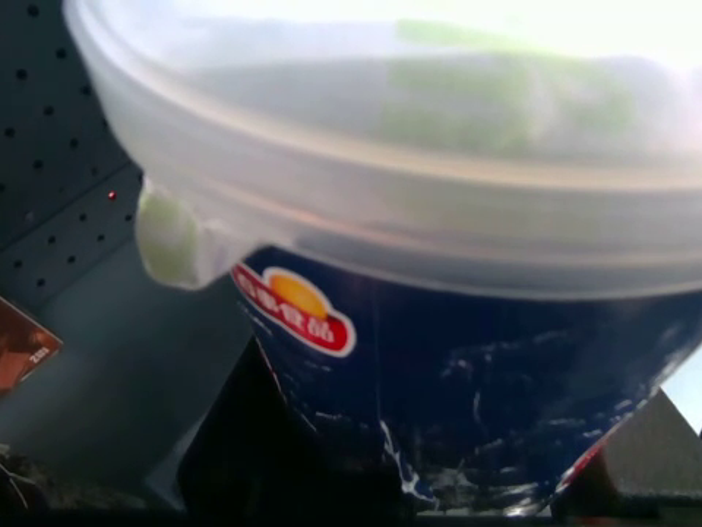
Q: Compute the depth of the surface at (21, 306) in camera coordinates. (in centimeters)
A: 34.1 centimeters
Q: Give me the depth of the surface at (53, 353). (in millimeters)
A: 331 millimeters
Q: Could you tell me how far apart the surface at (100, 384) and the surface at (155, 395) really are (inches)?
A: 1.5 inches
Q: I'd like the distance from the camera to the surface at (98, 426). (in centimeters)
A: 29.8 centimeters
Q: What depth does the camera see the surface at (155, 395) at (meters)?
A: 0.307 meters
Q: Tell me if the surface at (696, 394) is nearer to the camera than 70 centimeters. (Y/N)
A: Y
